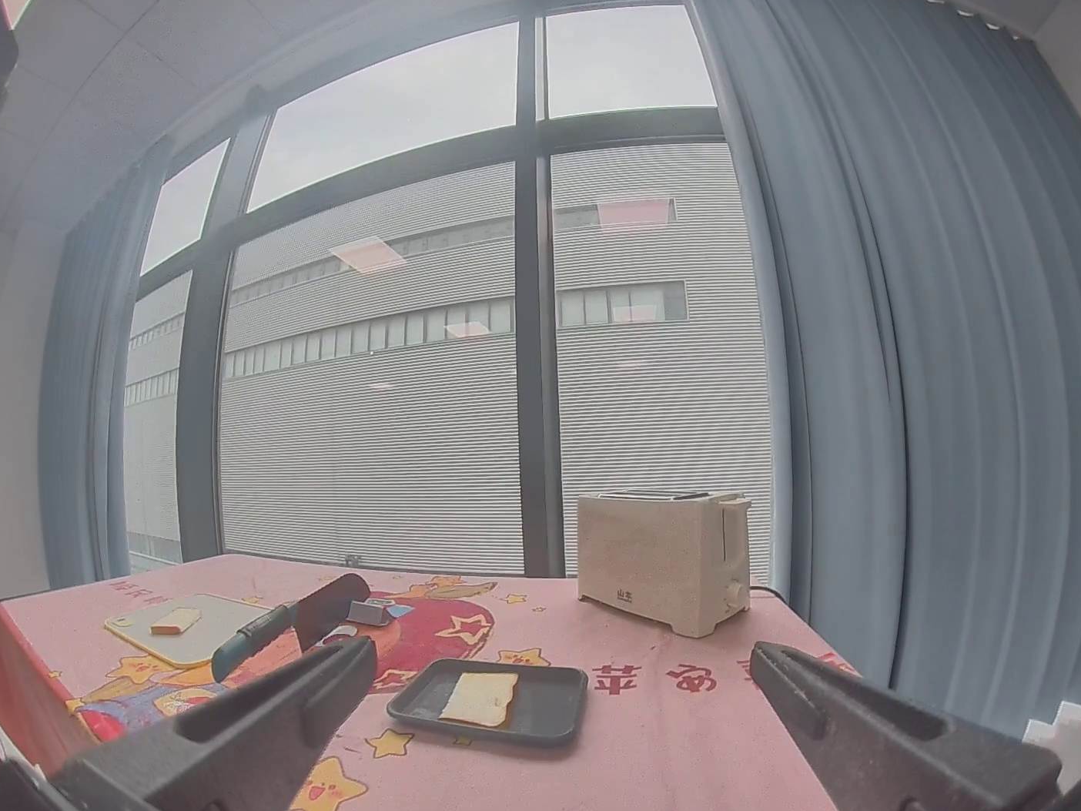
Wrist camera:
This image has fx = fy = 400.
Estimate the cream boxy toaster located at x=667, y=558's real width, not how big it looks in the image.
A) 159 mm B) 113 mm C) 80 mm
A
